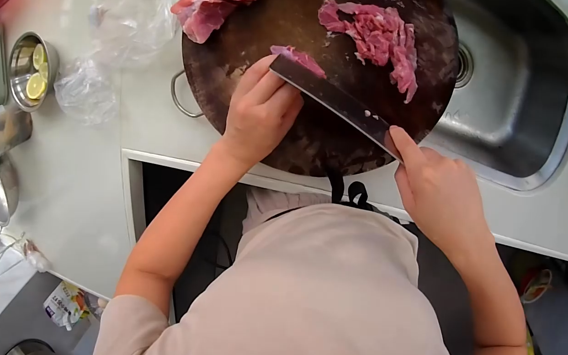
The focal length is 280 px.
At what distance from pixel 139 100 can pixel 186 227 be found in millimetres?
221

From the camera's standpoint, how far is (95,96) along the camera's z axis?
350mm

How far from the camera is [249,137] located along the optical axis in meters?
0.288

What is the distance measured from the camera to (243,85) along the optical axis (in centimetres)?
27.6

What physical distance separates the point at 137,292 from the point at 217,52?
0.300 metres

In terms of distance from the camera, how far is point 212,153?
324 millimetres

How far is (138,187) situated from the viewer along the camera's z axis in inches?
18.31

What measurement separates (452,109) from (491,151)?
129 mm

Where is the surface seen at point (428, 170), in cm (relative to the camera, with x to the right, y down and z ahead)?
(12.1, -0.8, 21.3)

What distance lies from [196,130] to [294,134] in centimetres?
15.0

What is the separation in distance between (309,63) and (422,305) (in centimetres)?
27.0

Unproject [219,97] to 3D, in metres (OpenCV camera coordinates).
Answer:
(-0.079, -0.100, 0.333)

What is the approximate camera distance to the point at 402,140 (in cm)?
25.3

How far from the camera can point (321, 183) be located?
406mm

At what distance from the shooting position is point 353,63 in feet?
0.990

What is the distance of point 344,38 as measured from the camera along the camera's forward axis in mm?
288

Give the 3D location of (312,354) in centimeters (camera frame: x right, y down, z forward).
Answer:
(2.0, 11.4, 15.6)
